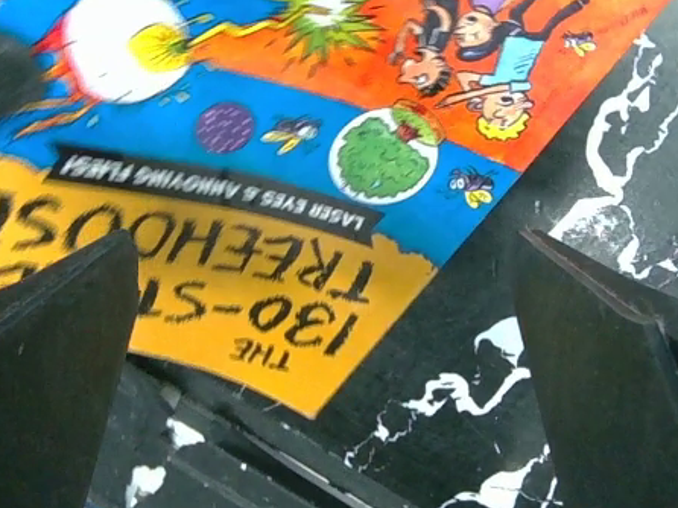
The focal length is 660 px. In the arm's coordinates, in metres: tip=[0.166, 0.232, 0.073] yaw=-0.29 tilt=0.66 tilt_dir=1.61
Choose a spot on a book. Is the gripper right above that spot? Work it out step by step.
Book: at (326, 43)
Going straight down, the gripper lands at: (326, 200)
Error right in the picture ≈ 0.002 m
Error up in the picture ≈ 0.042 m
Picture right, in the arm's axes = (cos(yaw), sin(yaw)) = (cos(-0.29), sin(-0.29)) = (0.958, -0.286)
Picture up, in the arm's axes = (-sin(yaw), cos(yaw)) = (0.286, 0.958)
Move = error right * picture right + error up * picture up = 0.002 * (0.958, -0.286) + 0.042 * (0.286, 0.958) = (0.014, 0.040) m
Target = tip + move = (0.166, 0.232) + (0.014, 0.040) = (0.180, 0.272) m
Length of the move = sqrt(0.014^2 + 0.040^2) = 0.042 m
Lined up (within 0.02 m)? 0.042 >= 0.02, so no
